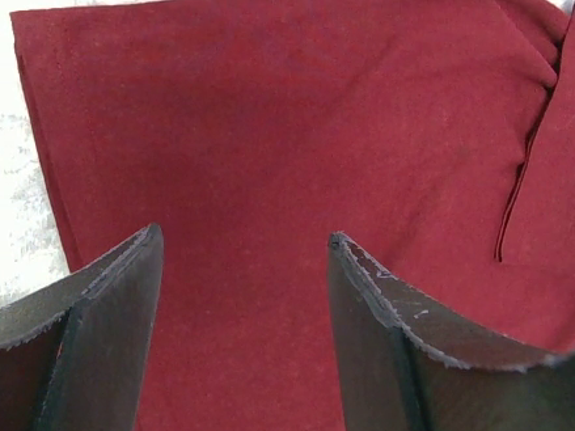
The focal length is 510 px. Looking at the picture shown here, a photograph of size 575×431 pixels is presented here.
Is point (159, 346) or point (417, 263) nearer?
point (159, 346)

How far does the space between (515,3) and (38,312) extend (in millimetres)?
325

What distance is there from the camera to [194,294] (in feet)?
0.90

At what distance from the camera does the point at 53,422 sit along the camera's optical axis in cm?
7.6

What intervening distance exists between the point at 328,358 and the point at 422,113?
16.0 cm

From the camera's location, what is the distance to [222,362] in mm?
292

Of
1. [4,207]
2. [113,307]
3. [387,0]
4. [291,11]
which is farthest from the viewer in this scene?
[387,0]

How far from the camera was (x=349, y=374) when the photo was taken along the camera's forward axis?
0.380 feet

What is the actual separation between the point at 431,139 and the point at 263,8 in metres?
0.13

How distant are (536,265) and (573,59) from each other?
5.71 inches

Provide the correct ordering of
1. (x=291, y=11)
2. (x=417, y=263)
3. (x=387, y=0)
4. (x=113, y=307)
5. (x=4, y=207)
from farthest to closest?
(x=417, y=263) → (x=387, y=0) → (x=291, y=11) → (x=4, y=207) → (x=113, y=307)

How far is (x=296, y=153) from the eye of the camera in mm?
279

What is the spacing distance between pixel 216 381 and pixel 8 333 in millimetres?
233

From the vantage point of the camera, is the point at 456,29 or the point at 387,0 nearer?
the point at 387,0

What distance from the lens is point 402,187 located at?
314mm

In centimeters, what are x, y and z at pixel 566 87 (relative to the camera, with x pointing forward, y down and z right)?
(34.6, -8.7, 18.8)

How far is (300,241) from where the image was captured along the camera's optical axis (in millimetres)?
294

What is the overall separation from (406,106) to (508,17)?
0.294 feet

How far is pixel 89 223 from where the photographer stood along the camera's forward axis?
0.24 metres

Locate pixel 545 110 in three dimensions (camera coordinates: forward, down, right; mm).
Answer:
(346, -71, 173)

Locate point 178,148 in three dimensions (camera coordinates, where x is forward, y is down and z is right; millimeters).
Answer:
(250, -33, -54)

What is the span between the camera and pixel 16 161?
221 millimetres

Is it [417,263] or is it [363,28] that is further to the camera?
[417,263]
